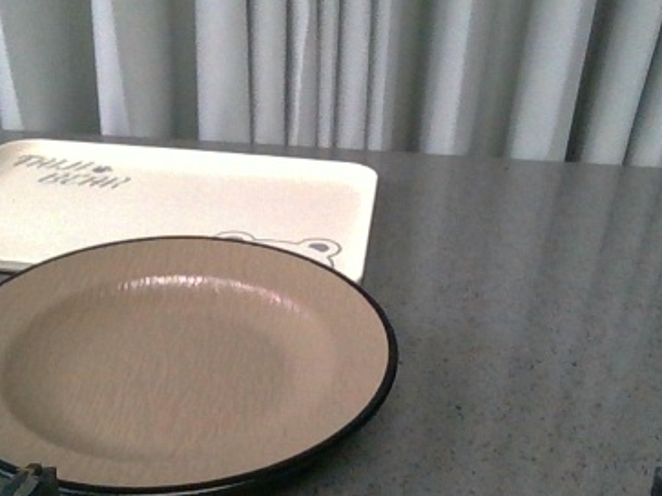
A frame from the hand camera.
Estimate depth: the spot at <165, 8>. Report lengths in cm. 75.9 centimetres
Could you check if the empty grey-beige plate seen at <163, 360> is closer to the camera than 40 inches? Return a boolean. True
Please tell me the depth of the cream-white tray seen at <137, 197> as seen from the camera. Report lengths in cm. 64.2 centimetres
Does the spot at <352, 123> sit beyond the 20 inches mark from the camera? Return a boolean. True
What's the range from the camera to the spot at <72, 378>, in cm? 35.4 centimetres
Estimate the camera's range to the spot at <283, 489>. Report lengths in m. 0.320 metres
